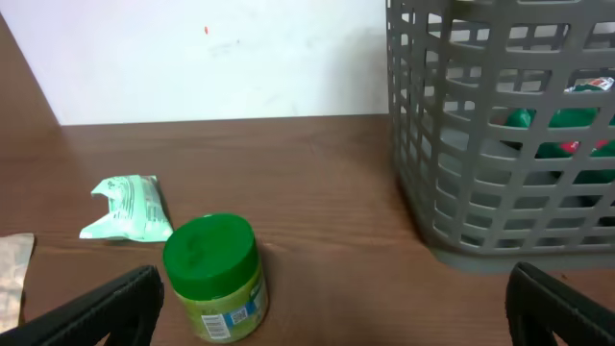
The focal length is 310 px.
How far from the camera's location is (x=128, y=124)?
64.4 cm

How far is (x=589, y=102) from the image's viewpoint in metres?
0.17

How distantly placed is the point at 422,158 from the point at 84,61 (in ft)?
2.10

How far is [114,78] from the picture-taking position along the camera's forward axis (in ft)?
1.97

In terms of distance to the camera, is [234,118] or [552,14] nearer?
[552,14]

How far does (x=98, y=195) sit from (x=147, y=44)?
295 millimetres

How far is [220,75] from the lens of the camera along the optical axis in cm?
59.3

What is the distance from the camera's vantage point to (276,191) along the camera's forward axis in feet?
1.39

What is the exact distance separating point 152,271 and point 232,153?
442 millimetres

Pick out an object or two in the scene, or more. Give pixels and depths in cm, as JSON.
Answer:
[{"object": "basket wall", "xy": [480, 164], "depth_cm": 21.7}]

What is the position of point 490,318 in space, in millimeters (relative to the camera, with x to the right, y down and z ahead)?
(150, 120, 257)

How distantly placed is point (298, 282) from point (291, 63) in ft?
1.37

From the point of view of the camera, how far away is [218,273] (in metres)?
0.21

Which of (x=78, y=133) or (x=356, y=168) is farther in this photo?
(x=78, y=133)

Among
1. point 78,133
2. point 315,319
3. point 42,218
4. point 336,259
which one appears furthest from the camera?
point 78,133

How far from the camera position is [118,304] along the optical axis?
0.246 feet

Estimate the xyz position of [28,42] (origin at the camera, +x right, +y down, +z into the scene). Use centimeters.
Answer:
(-51.4, -23.9, 56.5)

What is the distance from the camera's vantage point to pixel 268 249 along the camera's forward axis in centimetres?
33.6
